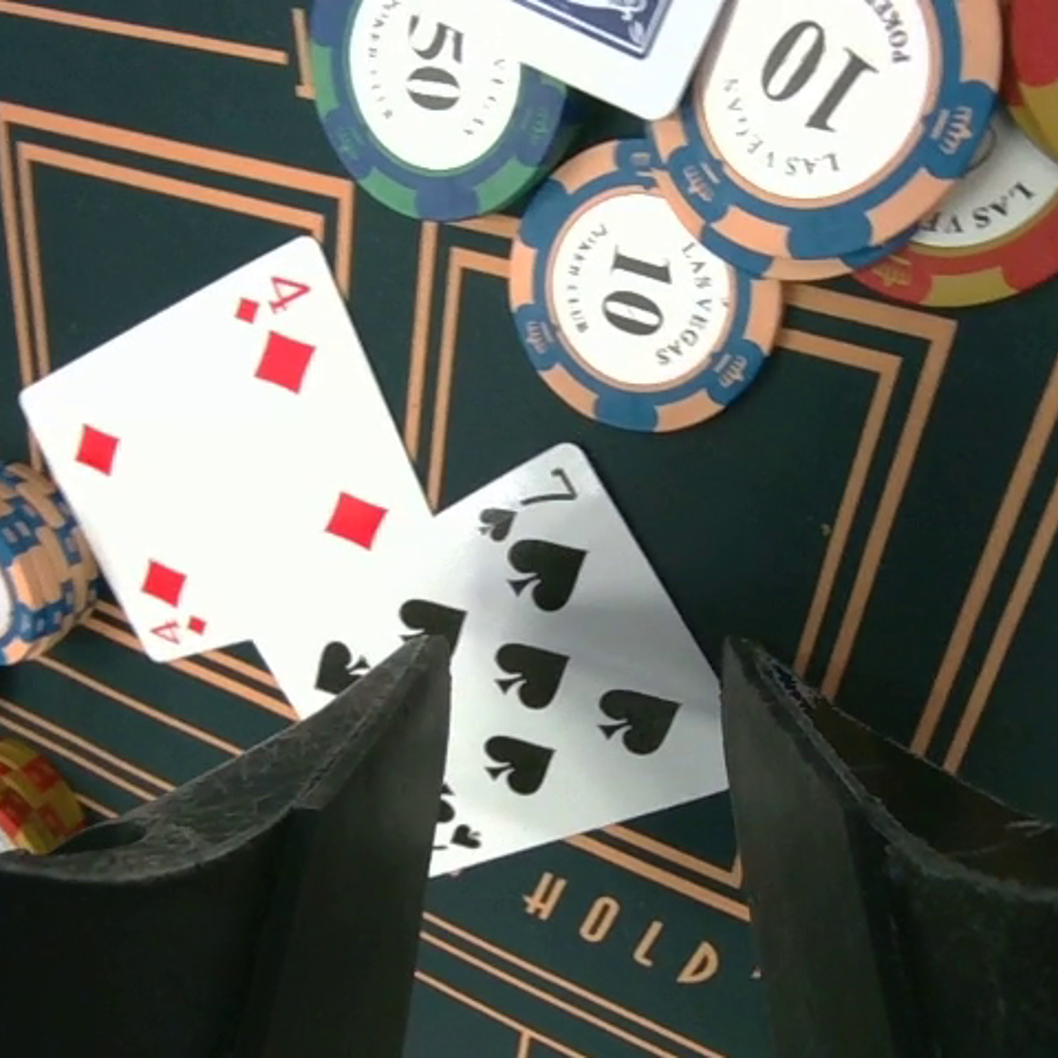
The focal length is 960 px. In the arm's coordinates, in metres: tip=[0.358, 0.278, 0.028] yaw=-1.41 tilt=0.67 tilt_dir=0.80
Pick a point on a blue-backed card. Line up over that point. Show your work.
Blue-backed card: pixel (620, 60)
Going straight down, the gripper lands at: (613, 676)
Error right in the picture: about 0.009 m
Error up in the picture: about 0.090 m
Picture right, in the arm's axes = (cos(yaw), sin(yaw)) = (cos(-1.41), sin(-1.41)) = (0.160, -0.987)
Picture up, in the arm's axes = (-sin(yaw), cos(yaw)) = (0.987, 0.160)
Move = error right * picture right + error up * picture up = 0.009 * (0.160, -0.987) + 0.090 * (0.987, 0.160) = (0.090, 0.006) m
Target = tip + move = (0.358, 0.278) + (0.090, 0.006) = (0.448, 0.284) m
Length of the move = sqrt(0.090^2 + 0.006^2) = 0.090 m
Lined up before moving (within 0.02 m)? 0.090 >= 0.02, so no
